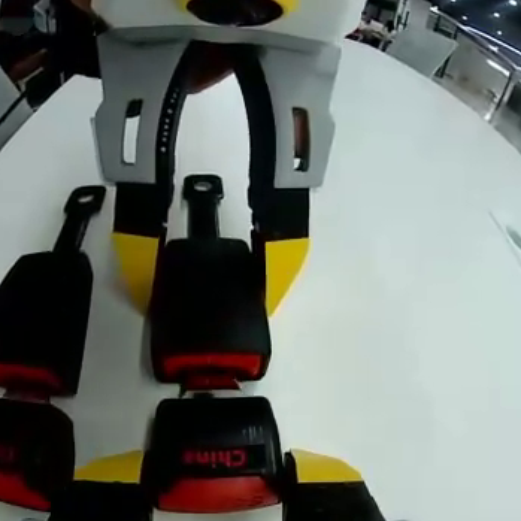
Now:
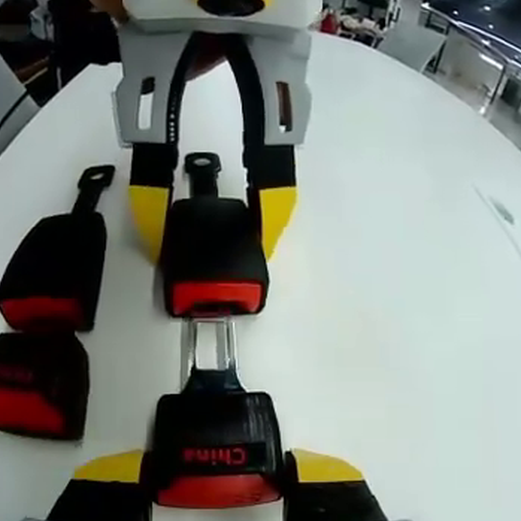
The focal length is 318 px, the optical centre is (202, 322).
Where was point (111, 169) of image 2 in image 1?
[101, 191]
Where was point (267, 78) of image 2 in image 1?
[282, 102]
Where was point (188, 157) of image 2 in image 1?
[187, 181]
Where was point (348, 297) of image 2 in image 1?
[358, 352]
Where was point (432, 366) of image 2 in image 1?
[439, 425]
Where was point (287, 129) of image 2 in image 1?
[302, 166]
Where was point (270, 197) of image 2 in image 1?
[278, 250]
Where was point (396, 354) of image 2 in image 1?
[404, 415]
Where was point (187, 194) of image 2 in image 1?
[184, 230]
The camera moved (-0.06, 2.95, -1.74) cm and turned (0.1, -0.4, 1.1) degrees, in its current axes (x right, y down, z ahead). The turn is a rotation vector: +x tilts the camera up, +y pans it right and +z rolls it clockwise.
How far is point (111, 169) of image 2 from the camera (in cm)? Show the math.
Match in image 1: (101, 191)
Lens distortion: too large to triangulate
Depth by eye ≈ 21.8 cm
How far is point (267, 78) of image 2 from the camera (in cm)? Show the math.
Match in image 1: (282, 102)
Lens distortion: too large to triangulate
Depth by eye ≈ 11.5 cm
